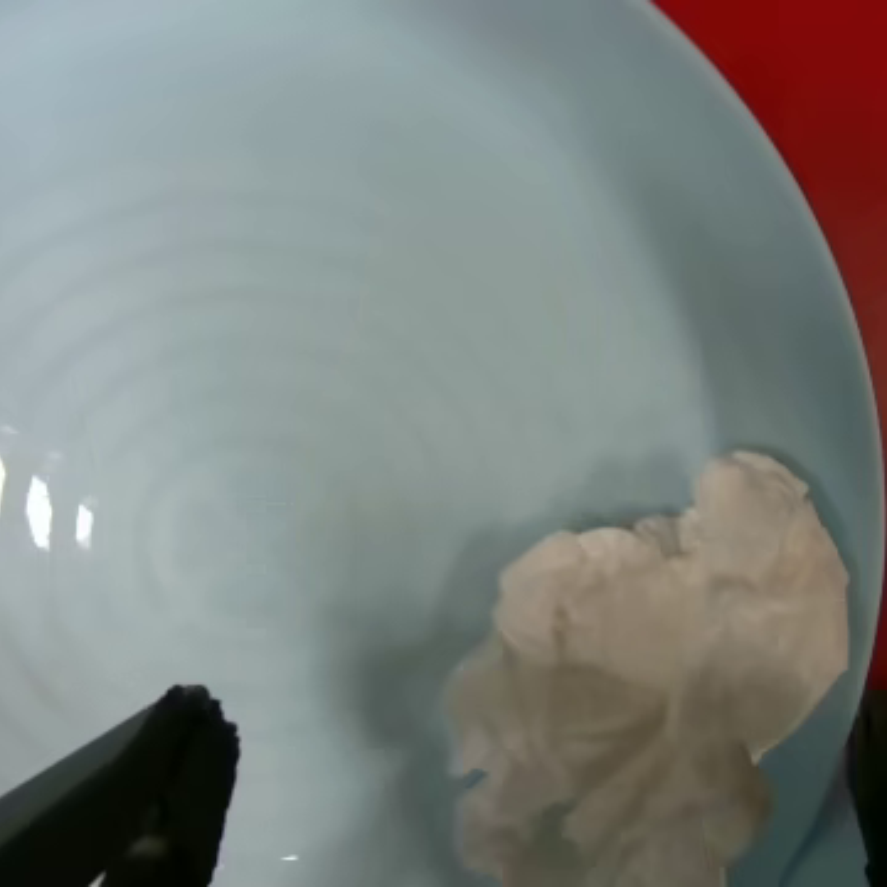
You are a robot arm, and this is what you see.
what sideways move puts the gripper in line with the light blue plate at pixel 282,296 in mm?
left by 39 millimetres
How far in the gripper's pointing direction does the light blue plate at pixel 282,296 lie beyond the fingertips in mm?
48 millimetres
Is it an upward or downward move in the gripper's image to point at the light blue plate at pixel 282,296?
up
